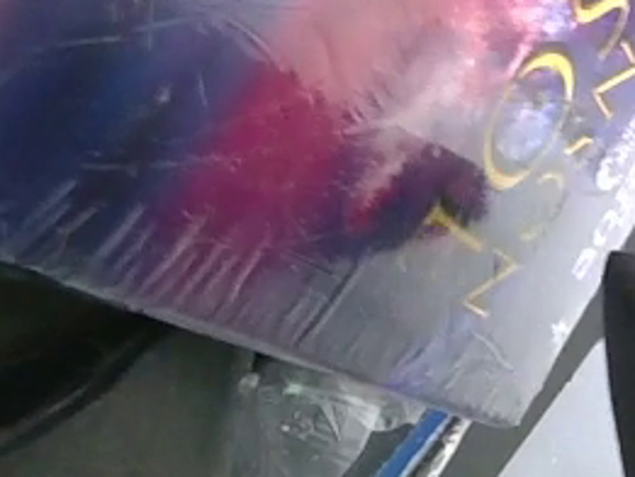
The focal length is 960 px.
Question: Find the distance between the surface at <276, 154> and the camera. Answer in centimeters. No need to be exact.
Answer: 10 centimeters

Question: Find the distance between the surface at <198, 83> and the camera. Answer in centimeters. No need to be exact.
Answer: 9 centimeters

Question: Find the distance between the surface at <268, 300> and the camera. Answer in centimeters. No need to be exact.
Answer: 12 centimeters

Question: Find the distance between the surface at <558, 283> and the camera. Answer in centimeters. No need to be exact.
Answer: 17 centimeters

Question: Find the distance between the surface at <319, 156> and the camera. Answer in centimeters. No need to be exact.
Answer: 11 centimeters

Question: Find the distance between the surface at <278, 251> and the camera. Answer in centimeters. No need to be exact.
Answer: 11 centimeters

